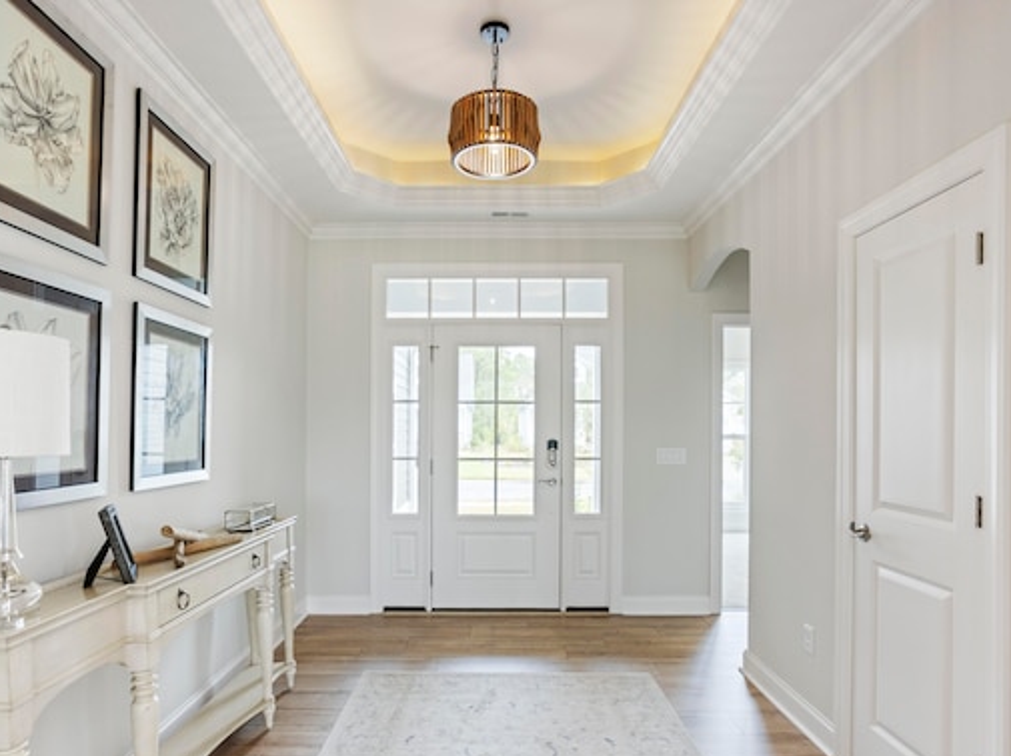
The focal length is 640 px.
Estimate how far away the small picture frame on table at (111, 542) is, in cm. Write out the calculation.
Edge pixels: (108, 504), (90, 587)
True size ≈ 25.1 cm
Size in the image = sqrt((108 - 90)^2 + (587 - 504)^2) = 85 px
Depth = focal length * true size / size in the image = 640 * 25.1 / 85 = 189.0 cm
